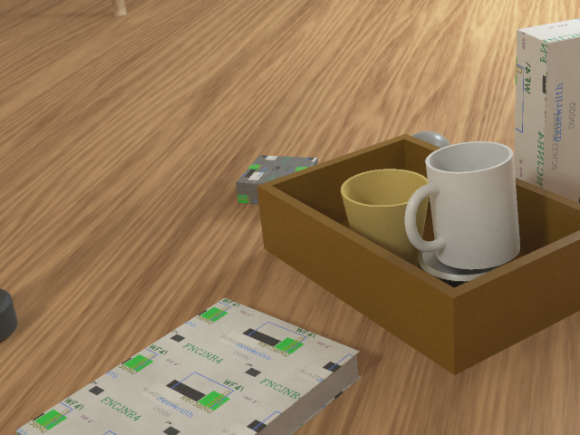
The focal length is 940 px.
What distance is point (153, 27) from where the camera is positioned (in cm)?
191.5

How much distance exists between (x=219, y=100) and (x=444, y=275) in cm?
70.1

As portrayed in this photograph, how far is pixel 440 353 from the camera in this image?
789 mm

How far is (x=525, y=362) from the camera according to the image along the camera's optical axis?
31.05 inches

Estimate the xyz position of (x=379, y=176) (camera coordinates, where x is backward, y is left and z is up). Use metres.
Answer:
(-0.970, -0.092, 0.042)

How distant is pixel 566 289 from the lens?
2.723 feet

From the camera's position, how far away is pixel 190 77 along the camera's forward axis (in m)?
1.589

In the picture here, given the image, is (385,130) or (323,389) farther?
(385,130)

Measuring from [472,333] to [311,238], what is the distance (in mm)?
205

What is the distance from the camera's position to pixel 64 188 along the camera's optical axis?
1.209 m

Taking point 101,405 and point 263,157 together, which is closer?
point 101,405

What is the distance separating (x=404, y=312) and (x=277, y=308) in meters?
0.140

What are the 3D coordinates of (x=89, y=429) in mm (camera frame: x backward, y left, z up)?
(-719, 153, -162)

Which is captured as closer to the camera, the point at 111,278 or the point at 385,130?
the point at 111,278

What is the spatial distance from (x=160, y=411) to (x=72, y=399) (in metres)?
0.078

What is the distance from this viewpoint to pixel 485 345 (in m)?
0.792

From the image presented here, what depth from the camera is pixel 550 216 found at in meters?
0.900
